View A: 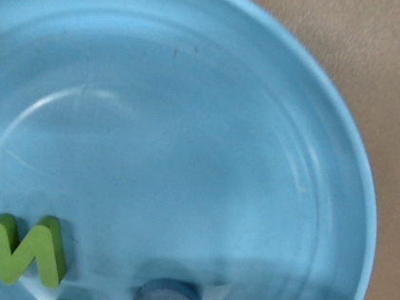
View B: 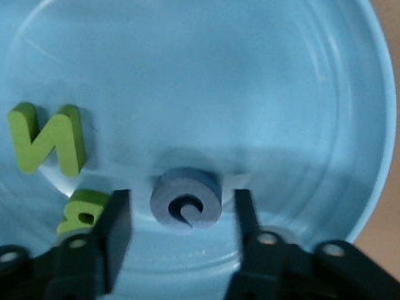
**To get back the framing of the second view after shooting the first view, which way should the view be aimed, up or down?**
down

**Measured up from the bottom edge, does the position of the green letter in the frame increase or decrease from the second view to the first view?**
decrease

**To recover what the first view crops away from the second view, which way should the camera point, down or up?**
down

